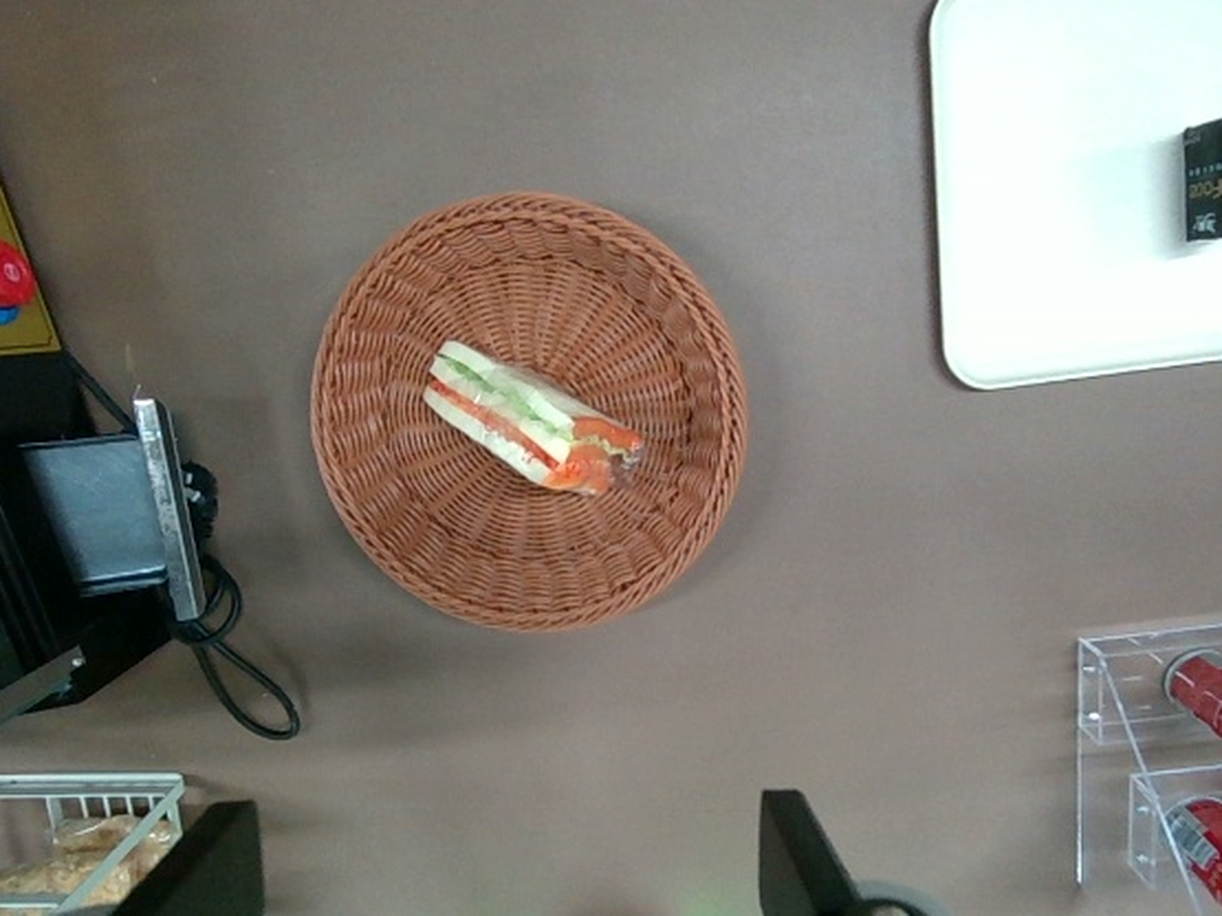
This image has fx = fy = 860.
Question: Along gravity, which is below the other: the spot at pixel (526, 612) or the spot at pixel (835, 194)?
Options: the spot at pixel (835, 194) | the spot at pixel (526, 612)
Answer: the spot at pixel (835, 194)

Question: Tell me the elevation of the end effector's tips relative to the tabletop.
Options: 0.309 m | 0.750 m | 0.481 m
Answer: 0.481 m

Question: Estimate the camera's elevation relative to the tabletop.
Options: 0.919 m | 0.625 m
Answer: 0.625 m

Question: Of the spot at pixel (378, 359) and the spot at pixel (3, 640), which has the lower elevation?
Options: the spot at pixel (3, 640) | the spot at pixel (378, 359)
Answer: the spot at pixel (378, 359)

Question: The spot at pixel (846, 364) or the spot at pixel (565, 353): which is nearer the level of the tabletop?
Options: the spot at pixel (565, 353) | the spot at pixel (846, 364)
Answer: the spot at pixel (846, 364)

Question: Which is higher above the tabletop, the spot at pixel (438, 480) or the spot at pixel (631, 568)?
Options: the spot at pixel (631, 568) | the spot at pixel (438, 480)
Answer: the spot at pixel (631, 568)

